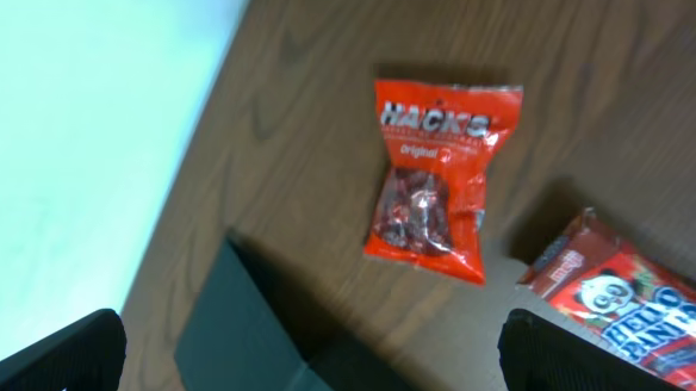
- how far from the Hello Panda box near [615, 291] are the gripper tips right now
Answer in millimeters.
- Roughly 248 mm.
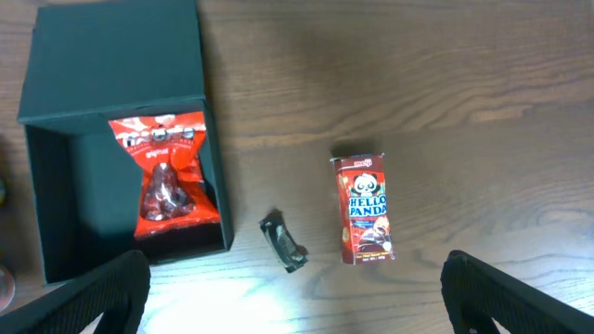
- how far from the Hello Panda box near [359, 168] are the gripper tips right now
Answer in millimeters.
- Roughly 316 mm.
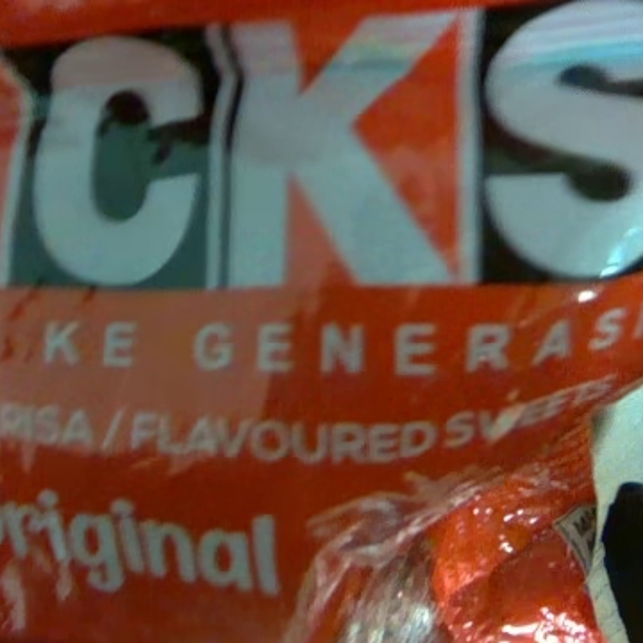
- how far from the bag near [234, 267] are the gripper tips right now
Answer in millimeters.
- Roughly 66 mm.
